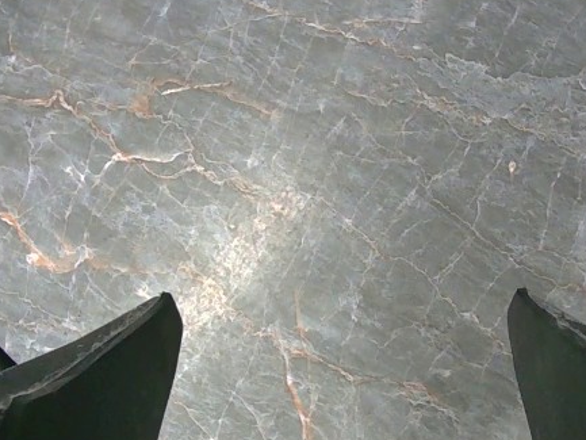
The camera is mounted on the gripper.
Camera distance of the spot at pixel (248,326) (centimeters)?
It's 27.1 cm away.

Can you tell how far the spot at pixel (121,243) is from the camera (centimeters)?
The depth is 29.2 cm.

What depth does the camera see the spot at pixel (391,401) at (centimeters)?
Approximately 25.2 cm.

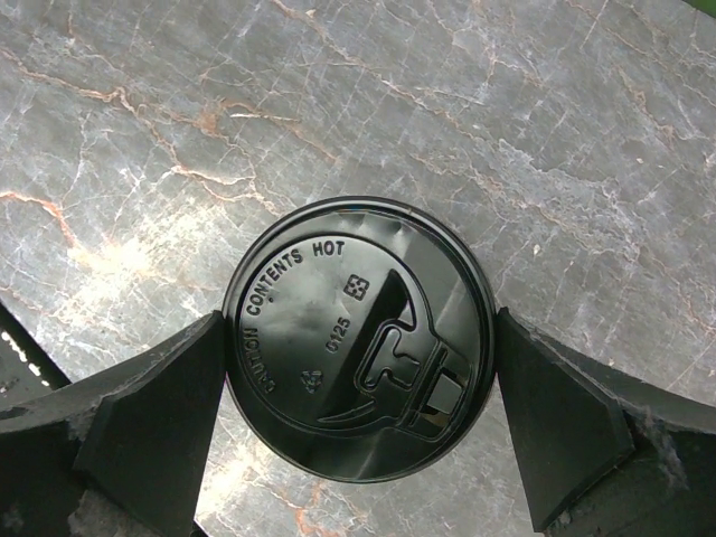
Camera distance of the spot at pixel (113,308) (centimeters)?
It's 24.3 cm away.

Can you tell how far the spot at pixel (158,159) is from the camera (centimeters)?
The depth is 24.4 cm.

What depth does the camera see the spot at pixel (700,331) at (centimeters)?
Approximately 25.6 cm.

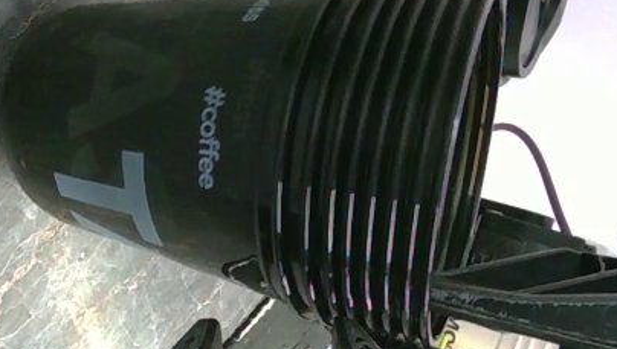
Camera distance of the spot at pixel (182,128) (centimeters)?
It's 15.1 cm away.

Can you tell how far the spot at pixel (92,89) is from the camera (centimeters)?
The depth is 16.7 cm.

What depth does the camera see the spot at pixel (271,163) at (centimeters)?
Approximately 13.9 cm.

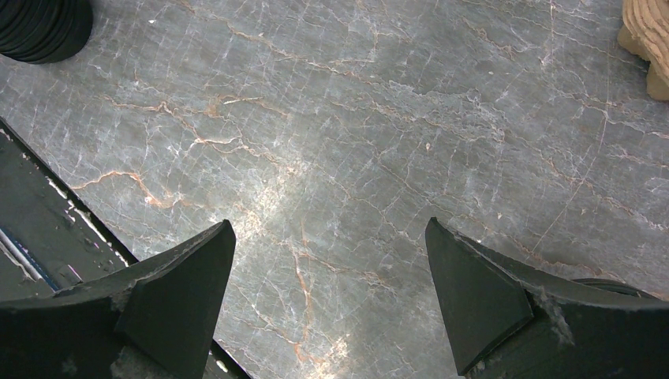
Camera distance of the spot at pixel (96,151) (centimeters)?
It's 30.0 cm away.

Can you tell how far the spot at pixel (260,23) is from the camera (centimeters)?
The depth is 29.1 cm.

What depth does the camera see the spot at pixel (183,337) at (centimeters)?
Approximately 9.9 cm.

